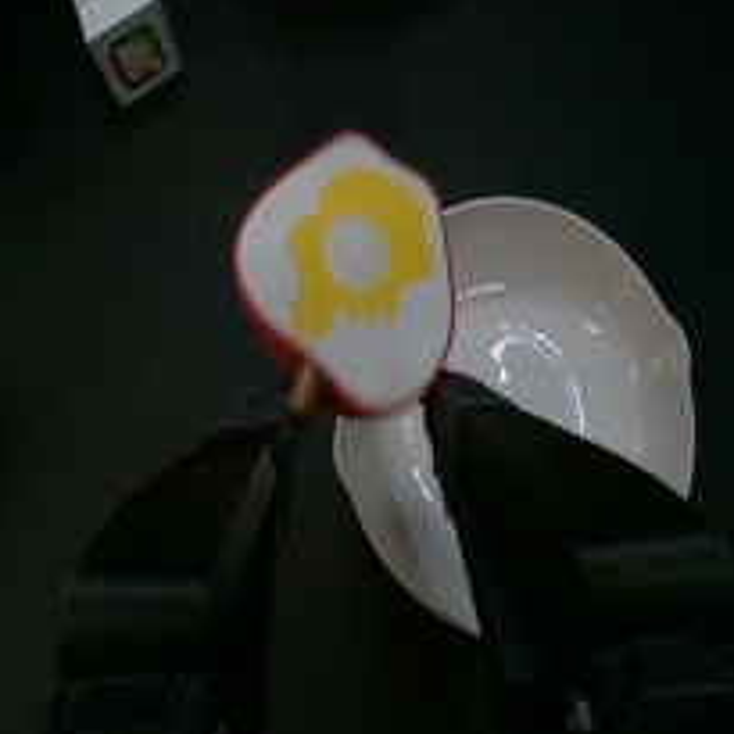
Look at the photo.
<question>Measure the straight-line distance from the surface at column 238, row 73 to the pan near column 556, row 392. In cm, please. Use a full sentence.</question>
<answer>A string stretched from the surface at column 238, row 73 to the pan near column 556, row 392 would measure 19.5 cm.</answer>
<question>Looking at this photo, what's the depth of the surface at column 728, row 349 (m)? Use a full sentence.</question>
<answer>The surface at column 728, row 349 appears at a camera distance of 0.215 m.</answer>
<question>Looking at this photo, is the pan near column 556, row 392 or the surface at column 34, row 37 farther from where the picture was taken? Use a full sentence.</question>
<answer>For the pan near column 556, row 392 versus the surface at column 34, row 37, the deeper object is the surface at column 34, row 37.</answer>
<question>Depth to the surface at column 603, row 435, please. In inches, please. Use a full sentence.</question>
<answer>Seen from the camera, the surface at column 603, row 435 lies at a depth of 8.1 in.</answer>
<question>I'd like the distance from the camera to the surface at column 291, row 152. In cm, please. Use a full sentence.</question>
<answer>The distance between the lens and the surface at column 291, row 152 is 26.4 cm.</answer>
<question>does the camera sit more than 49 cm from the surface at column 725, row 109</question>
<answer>Nope.</answer>
